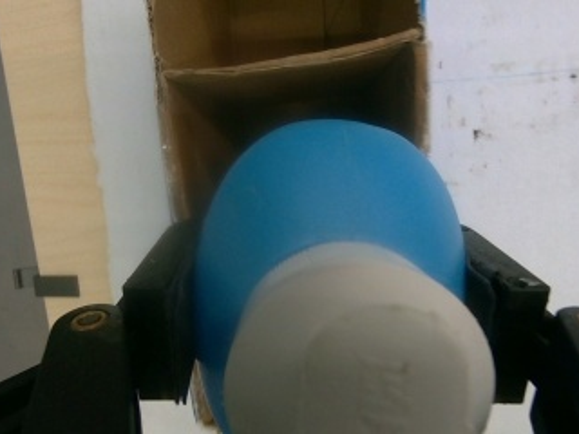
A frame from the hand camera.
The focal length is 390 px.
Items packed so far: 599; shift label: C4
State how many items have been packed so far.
599 items
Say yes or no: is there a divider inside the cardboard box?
Yes, there is.
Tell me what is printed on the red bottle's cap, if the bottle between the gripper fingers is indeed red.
The bottle between the fingers is blue, not red, and the faint marking on its pale cap isn't readable.
Point (147, 49) or point (552, 358), farther from camera?
Of point (147, 49) and point (552, 358), the one sitting further away is point (147, 49).
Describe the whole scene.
A black gripper has its fingers on either side of a blue bottle-like object with a pale grey or white cap. Below and beyond it is an open brown cardboard box with a divider, sitting on a white surface. A light wood-coloured strip and a grey area are visible on the left.
point (545, 29) further than 120mm from cam
Yes
What distance is point (543, 91) from the camera at?
The camera depth at point (543, 91) is 292mm.
Which of the cardboard box at (290, 64) and point (11, 98) is at the greater distance from the camera?
When the cardboard box at (290, 64) and point (11, 98) are compared by camera distance, the farther is point (11, 98).
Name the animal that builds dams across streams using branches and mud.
The beaver builds dams from branches and mud.
